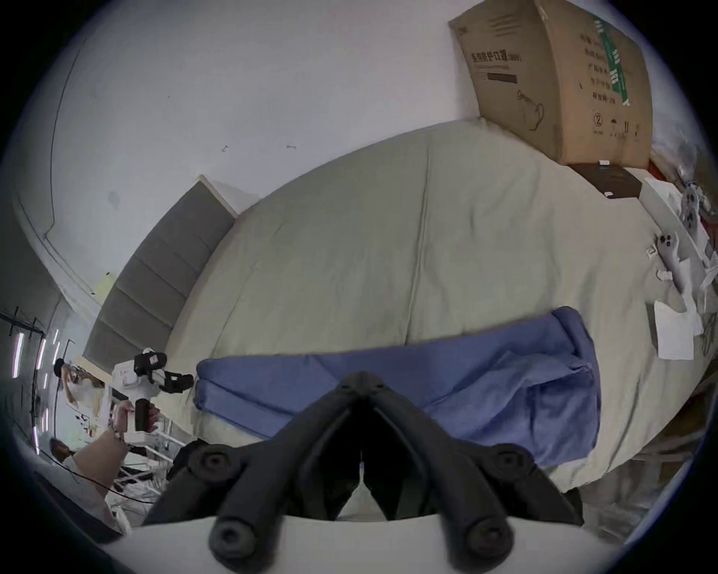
* **spatial distance the surface at x=488, y=298 to the surface at x=468, y=169 (centimeters):** 37.4
* **the surface at x=535, y=324 depth (centimeters):** 19.8
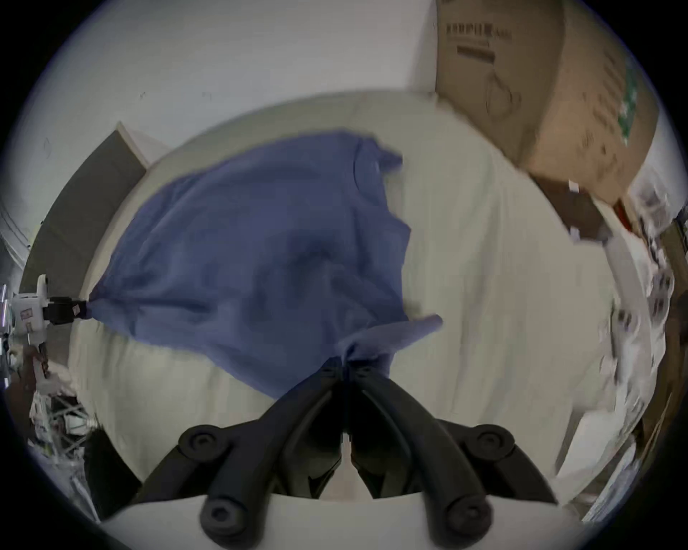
* **spatial distance the surface at x=282, y=250 to the surface at x=486, y=363 (centimeters):** 22.5
* **the surface at x=486, y=363 depth (centimeters):** 13.5
